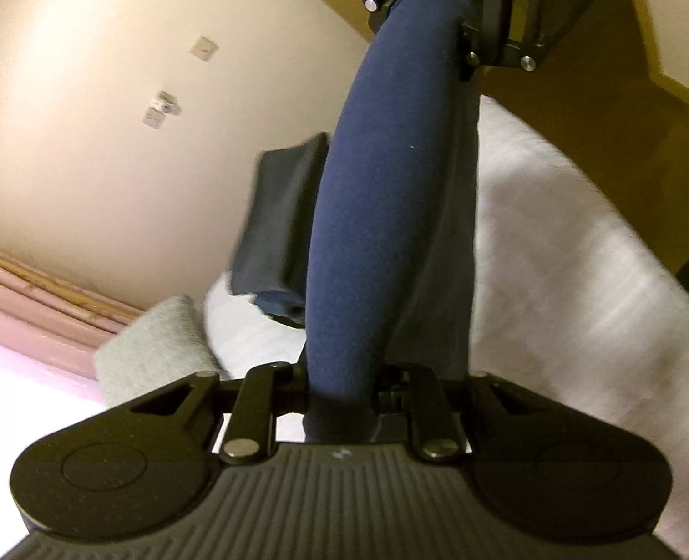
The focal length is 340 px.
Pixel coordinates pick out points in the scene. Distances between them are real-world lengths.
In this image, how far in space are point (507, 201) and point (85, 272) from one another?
7.232ft

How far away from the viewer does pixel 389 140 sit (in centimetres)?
9.9

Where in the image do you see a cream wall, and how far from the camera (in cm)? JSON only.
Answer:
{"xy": [119, 160], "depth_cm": 131.8}

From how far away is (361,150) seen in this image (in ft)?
0.332

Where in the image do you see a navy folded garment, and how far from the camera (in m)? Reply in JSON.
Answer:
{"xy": [384, 215], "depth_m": 0.099}

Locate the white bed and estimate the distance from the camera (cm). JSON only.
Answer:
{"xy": [565, 261], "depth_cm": 34.7}

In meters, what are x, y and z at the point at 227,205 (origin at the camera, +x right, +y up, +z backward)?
(-0.633, 0.401, -1.709)

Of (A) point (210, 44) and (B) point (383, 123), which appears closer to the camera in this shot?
(B) point (383, 123)

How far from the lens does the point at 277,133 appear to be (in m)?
1.526

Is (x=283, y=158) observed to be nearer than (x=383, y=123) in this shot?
No

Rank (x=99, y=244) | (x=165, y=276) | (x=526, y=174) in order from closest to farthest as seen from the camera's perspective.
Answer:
(x=526, y=174) < (x=99, y=244) < (x=165, y=276)

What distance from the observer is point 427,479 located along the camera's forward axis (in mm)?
52

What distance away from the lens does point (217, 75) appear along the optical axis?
4.030 feet

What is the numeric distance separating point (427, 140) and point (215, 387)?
10.0 cm

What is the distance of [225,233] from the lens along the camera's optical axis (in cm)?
181.5

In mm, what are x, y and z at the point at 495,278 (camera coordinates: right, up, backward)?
(203, 1, -418)

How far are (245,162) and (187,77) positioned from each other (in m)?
0.541

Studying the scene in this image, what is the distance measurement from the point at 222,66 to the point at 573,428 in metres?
1.627

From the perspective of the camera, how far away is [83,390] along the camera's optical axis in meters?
1.303

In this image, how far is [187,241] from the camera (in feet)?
5.777
